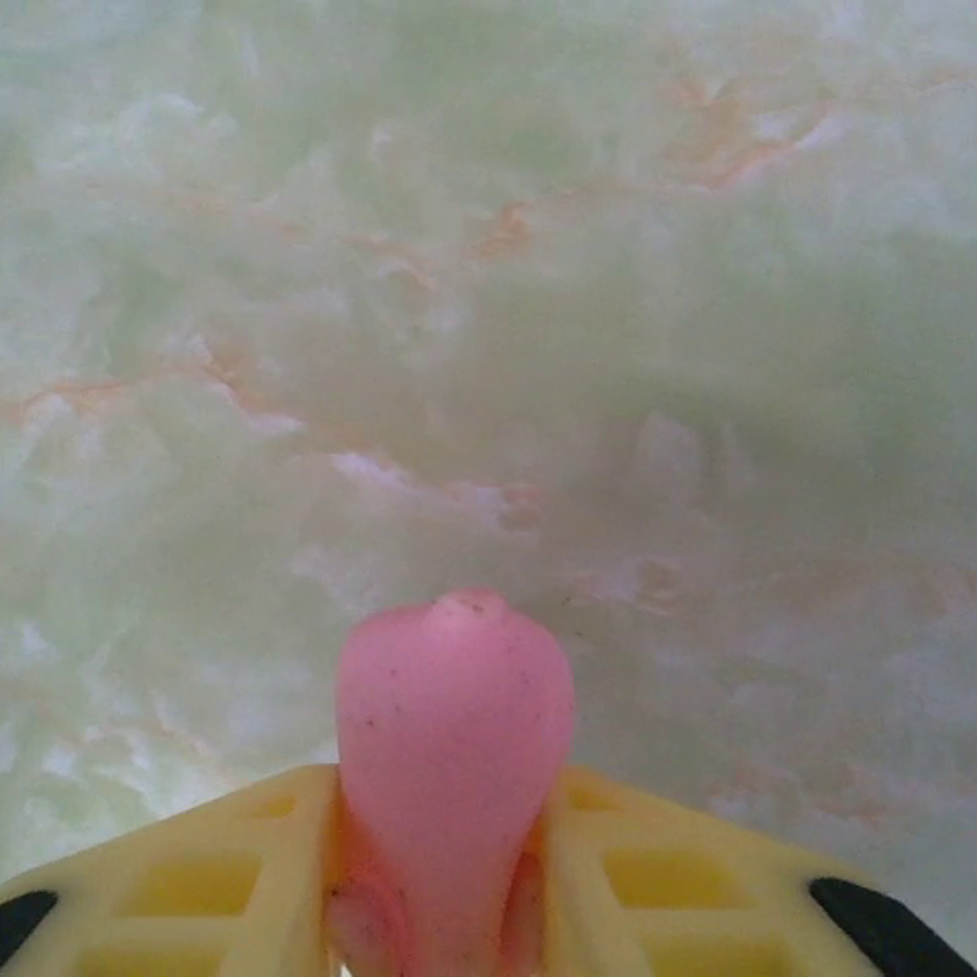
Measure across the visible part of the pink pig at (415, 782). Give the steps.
Real span ~ 2.0 cm
Endpoints: (341, 779), (550, 788)
Apparent span = sqrt((550 - 341)**2 + (788 - 779)**2) = 209 px
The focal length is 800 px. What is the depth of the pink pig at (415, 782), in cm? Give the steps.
Depth = focal length * real span / apparent span = 800 * 2.0 / 209 = 7.7 cm
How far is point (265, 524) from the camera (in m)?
0.157
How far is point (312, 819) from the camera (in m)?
0.072
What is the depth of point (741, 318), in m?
0.159
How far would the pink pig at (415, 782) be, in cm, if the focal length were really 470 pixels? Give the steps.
Depth = focal length * real span / apparent span = 470 * 2.0 / 209 = 4.5 cm
